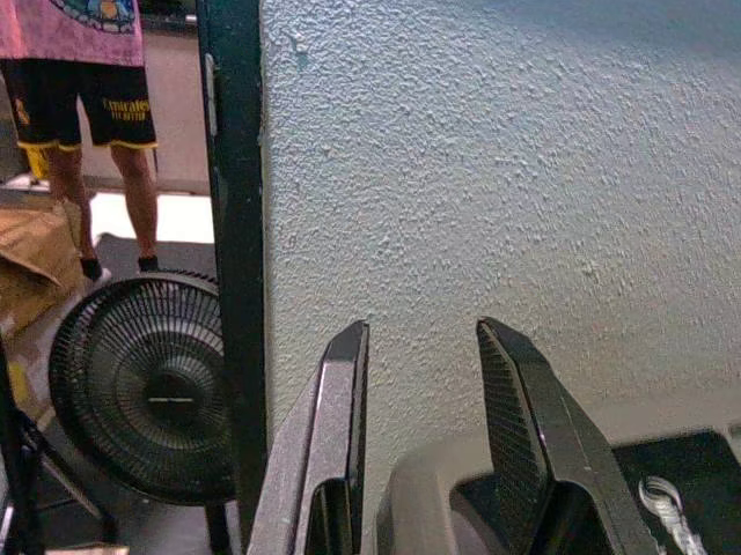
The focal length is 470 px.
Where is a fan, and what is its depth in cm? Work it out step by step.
Position in the image: (145, 387)
Edges: (127, 279), (148, 494)
Size in pixels = √((148 - 127)² + (494 - 279)²) = 216 px
Actual size ≈ 29.5 cm
Distance = focal length × actual size / size in pixels = 470 × 29.5 / 216 = 64.2 cm
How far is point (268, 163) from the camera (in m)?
0.217
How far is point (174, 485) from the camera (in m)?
0.629
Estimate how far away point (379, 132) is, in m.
0.217
